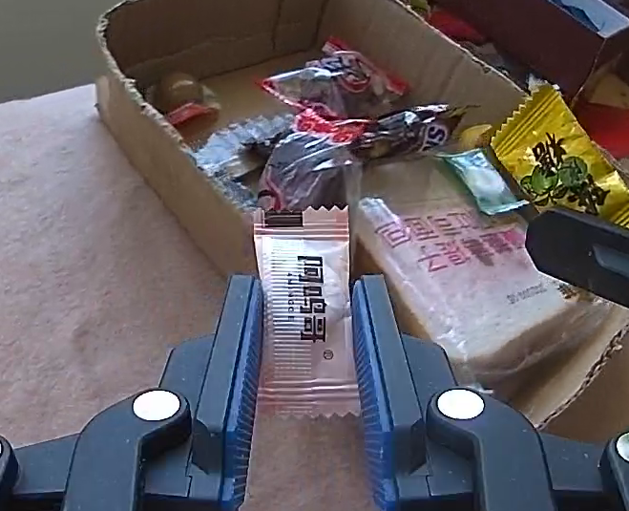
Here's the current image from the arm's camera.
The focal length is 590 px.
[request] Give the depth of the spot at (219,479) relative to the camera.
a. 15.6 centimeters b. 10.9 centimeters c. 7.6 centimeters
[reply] c.
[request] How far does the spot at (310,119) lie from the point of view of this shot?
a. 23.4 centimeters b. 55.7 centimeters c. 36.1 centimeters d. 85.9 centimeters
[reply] a.
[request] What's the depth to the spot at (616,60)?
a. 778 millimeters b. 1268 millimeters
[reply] a.
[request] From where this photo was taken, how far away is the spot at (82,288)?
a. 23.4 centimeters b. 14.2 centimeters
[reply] a.
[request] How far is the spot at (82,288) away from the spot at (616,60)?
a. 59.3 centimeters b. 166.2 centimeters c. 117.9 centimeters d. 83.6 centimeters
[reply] d.
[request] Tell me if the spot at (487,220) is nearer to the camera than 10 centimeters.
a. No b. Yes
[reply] a.
